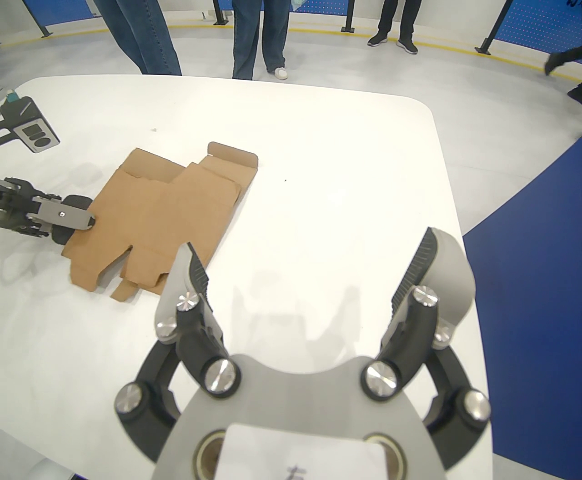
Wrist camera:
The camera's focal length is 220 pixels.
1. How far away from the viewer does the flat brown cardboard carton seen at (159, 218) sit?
0.243 meters
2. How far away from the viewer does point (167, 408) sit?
0.064 meters
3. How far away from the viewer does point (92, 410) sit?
0.167 meters
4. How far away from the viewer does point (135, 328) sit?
0.202 meters
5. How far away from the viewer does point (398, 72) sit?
1.909 meters
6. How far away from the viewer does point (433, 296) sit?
0.072 meters
